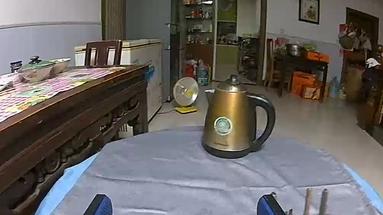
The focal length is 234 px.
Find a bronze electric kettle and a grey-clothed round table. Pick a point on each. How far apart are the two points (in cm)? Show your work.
Bronze electric kettle: pixel (234, 119), depth ≈ 62.7 cm
Grey-clothed round table: pixel (168, 180), depth ≈ 56.2 cm
Offset in the image plane ≈ 23.5 cm
Depth offset = 62.7 − 56.2 = 6.5 cm
Distance = √(offset in the image plane² + depth offset²) = √(23.5² + 6.5²) = 24.4 cm
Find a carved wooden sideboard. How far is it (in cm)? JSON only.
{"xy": [31, 127], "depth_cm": 41.9}
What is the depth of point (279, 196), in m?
0.499
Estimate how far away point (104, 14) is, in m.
2.299
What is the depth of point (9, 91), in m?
0.632
